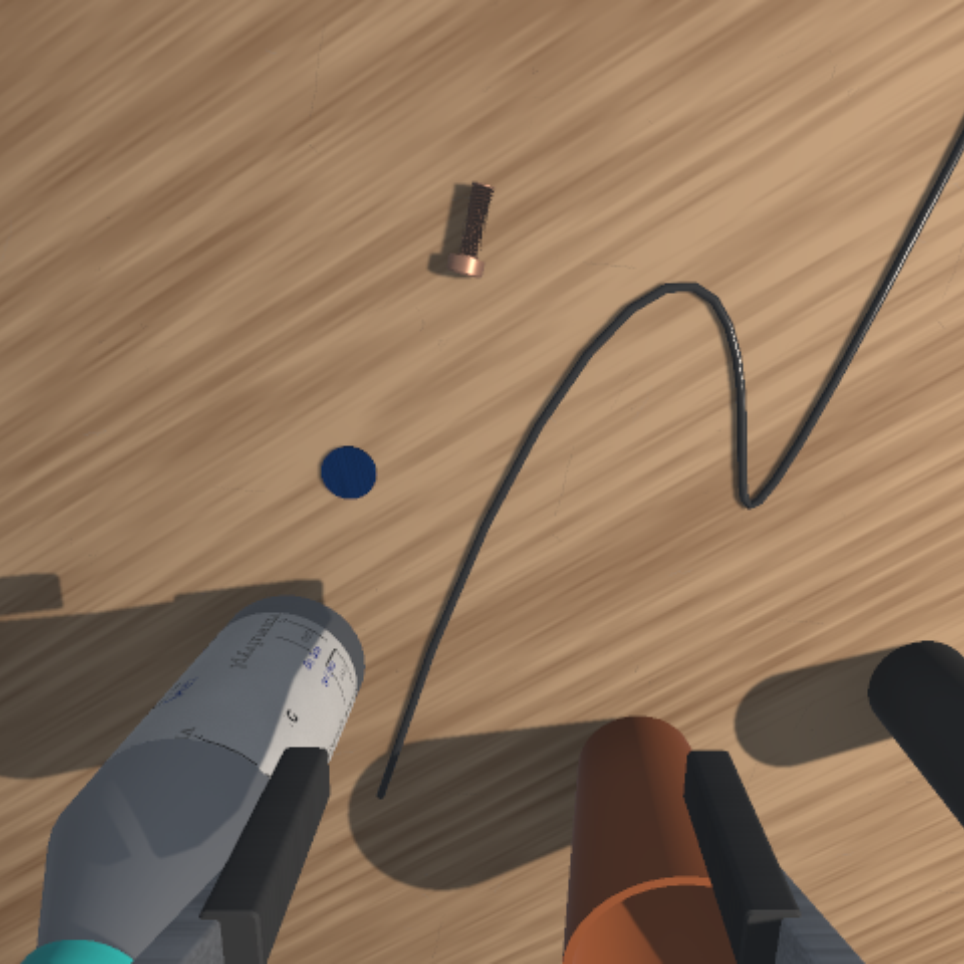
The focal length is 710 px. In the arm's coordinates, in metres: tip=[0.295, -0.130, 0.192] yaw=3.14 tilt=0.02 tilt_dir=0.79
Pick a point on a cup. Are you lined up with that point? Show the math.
Cup: pixel (637, 854)
Spot straight below the gripper: (520, 547)
Offset right in the picture ~ 0.040 m
Offset up in the picture ~ -0.068 m
Picture right, in the arm's axes = (cos(yaw), sin(yaw)) = (cos(3.14), sin(3.14)) = (-1.000, 0.002)
Picture up, in the arm's axes = (-sin(yaw), cos(yaw)) = (-0.002, -1.000)
Move = offset right * picture right + offset up * picture up = 0.040 * (-1.000, 0.002) + (-0.068) * (-0.002, -1.000) = (-0.040, 0.068) m
New position = tip + move = (0.295, -0.130) + (-0.040, 0.068) = (0.255, -0.062) m
Length of the move = sqrt((-0.040)**2 + 0.068**2) = 0.079 m
Lined up (within 0.02 m)? 0.079 >= 0.02, so no
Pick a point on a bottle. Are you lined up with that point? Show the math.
Bottle: pixel (193, 780)
Spot straight below the gripper: (520, 547)
Offset right in the picture ~ -0.081 m
Offset up in the picture ~ -0.024 m
Picture right, in the arm's axes = (cos(yaw), sin(yaw)) = (cos(3.14), sin(3.14)) = (-1.000, 0.002)
Picture up, in the arm's axes = (-sin(yaw), cos(yaw)) = (-0.002, -1.000)
Move = offset right * picture right + offset up * picture up = -0.081 * (-1.000, 0.002) + (-0.024) * (-0.002, -1.000) = (0.081, 0.024) m
New position = tip + move = (0.295, -0.130) + (0.081, 0.024) = (0.376, -0.106) m
Length of the move = sqrt(0.081**2 + 0.024**2) = 0.084 m
Lined up (within 0.02 m)? 0.084 >= 0.02, so no
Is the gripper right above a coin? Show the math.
Coin: pixel (348, 472)
Spot straight below the gripper: (520, 547)
Offset right in the picture ~ -0.065 m
Offset up in the picture ~ 0.030 m
Picture right, in the arm's axes = (cos(yaw), sin(yaw)) = (cos(3.14), sin(3.14)) = (-1.000, 0.002)
Picture up, in the arm's axes = (-sin(yaw), cos(yaw)) = (-0.002, -1.000)
Move = offset right * picture right + offset up * picture up = -0.065 * (-1.000, 0.002) + 0.030 * (-0.002, -1.000) = (0.065, -0.030) m
New position = tip + move = (0.295, -0.130) + (0.065, -0.030) = (0.360, -0.160) m
Length of the move = sqrt(0.065**2 + (-0.030)**2) = 0.072 m
Lined up (within 0.02 m)? 0.072 >= 0.02, so no
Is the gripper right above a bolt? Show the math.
Bolt: pixel (472, 233)
Spot straight below the gripper: (520, 547)
Offset right in the picture ~ -0.018 m
Offset up in the picture ~ 0.116 m
Picture right, in the arm's axes = (cos(yaw), sin(yaw)) = (cos(3.14), sin(3.14)) = (-1.000, 0.002)
Picture up, in the arm's axes = (-sin(yaw), cos(yaw)) = (-0.002, -1.000)
Move = offset right * picture right + offset up * picture up = -0.018 * (-1.000, 0.002) + 0.116 * (-0.002, -1.000) = (0.018, -0.116) m
New position = tip + move = (0.295, -0.130) + (0.018, -0.116) = (0.313, -0.246) m
Length of the move = sqrt(0.018**2 + (-0.116)**2) = 0.117 m
Lined up (within 0.02 m)? 0.117 >= 0.02, so no
